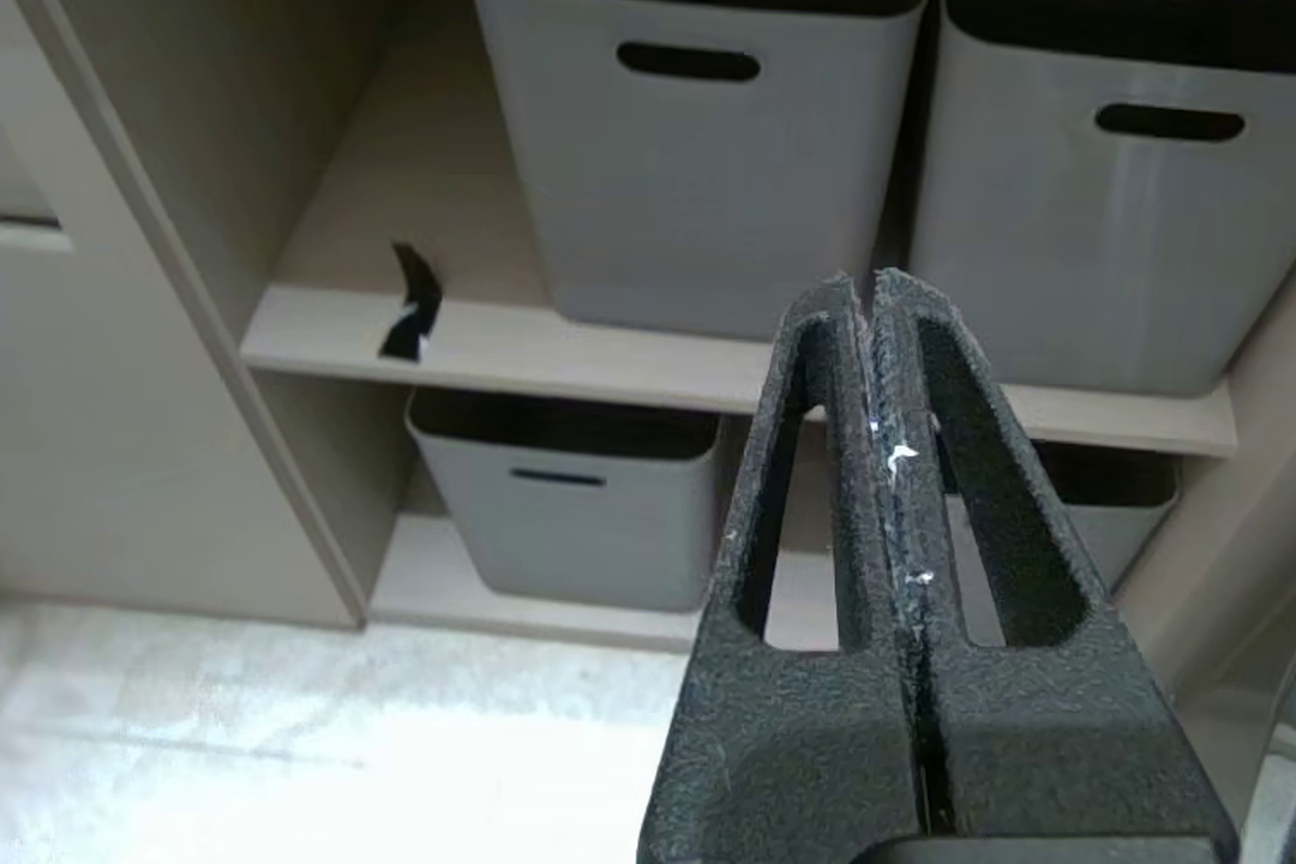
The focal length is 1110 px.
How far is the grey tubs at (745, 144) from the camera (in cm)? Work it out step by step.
True size ≈ 24.4 cm
Edges: (505, 124), (891, 157)
Size in the image = sqrt((891 - 505)^2 + (157 - 124)^2) = 387 px
Distance from the camera = focal length * true size / size in the image = 1110 * 24.4 / 387 = 70.0 cm
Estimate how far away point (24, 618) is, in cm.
115.7
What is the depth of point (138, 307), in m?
0.764
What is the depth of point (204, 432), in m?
0.884
